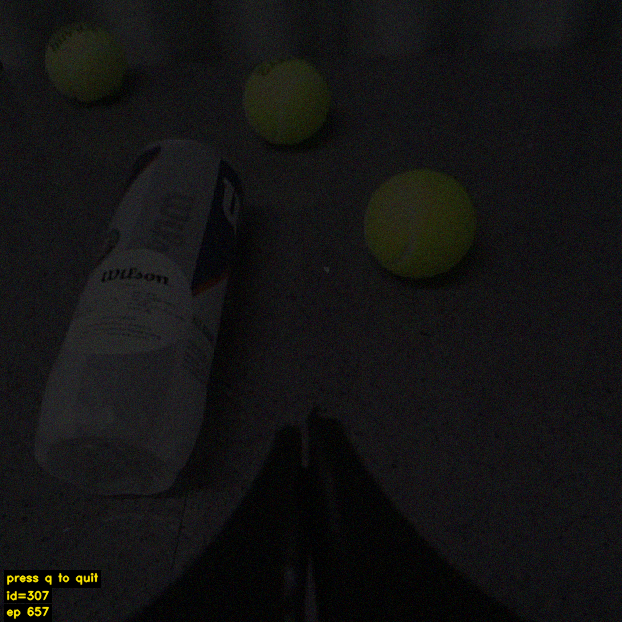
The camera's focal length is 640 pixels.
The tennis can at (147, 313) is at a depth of 30.5 cm.
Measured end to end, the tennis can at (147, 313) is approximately 21.4 cm.
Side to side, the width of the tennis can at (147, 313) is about 7.1 cm.
